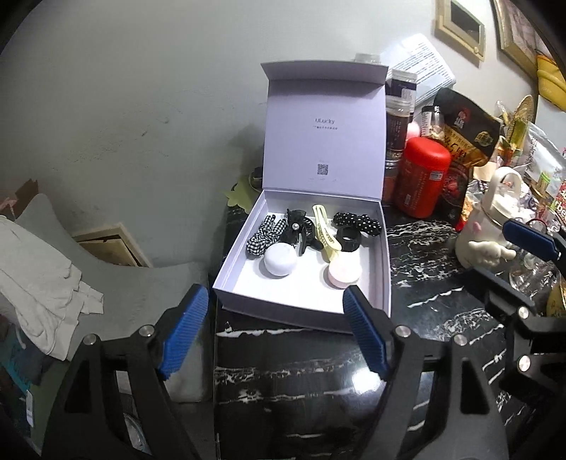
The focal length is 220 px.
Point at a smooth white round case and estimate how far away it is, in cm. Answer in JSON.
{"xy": [279, 261], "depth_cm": 31.8}
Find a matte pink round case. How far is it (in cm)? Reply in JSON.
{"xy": [344, 273], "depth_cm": 30.4}
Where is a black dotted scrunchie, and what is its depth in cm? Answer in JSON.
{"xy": [357, 221], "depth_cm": 34.8}
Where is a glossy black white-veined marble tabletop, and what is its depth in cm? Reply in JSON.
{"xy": [301, 382], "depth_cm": 21.6}
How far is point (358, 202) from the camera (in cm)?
37.9
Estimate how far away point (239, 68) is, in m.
0.385
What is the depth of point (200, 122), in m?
0.460
